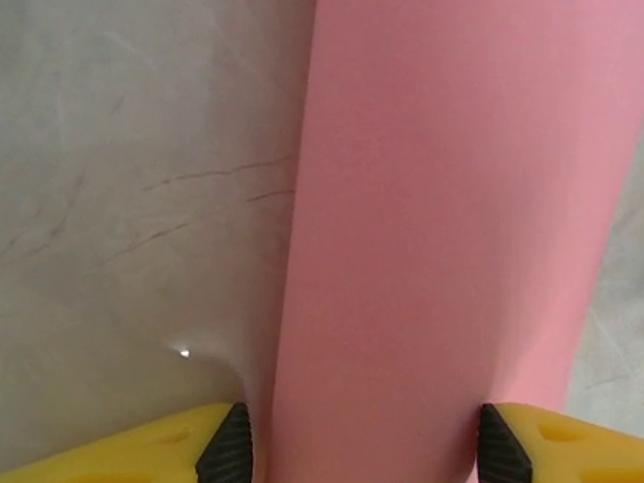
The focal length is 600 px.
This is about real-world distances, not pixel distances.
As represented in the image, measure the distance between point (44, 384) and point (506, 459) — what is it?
0.060 meters

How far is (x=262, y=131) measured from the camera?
3.23 inches

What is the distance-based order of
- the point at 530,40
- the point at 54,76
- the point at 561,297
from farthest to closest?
the point at 561,297
the point at 530,40
the point at 54,76

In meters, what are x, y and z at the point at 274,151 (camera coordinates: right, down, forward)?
(-0.007, -0.013, 0.084)

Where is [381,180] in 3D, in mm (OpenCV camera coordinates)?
(9, -9, 85)

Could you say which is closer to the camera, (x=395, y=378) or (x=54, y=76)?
(x=54, y=76)

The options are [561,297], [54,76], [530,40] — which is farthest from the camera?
[561,297]

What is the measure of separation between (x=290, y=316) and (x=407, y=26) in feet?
0.149

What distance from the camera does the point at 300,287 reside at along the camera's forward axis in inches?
3.51

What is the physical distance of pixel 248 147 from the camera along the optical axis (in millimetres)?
82

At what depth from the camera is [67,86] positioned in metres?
0.067

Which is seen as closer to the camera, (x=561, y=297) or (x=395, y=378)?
(x=395, y=378)

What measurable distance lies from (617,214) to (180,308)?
0.364 feet

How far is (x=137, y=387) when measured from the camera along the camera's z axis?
0.085 meters

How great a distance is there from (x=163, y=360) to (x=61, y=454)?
0.017m

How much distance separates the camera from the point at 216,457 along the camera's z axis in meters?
0.078

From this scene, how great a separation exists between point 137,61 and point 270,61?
0.017 m

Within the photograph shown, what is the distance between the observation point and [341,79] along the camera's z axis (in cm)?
8.0

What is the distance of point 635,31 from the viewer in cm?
11.4

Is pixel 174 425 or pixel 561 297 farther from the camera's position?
pixel 561 297

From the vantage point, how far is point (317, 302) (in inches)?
3.51

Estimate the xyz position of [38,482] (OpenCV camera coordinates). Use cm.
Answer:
(-3.2, 2.7, 7.1)

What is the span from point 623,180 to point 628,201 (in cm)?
1.2
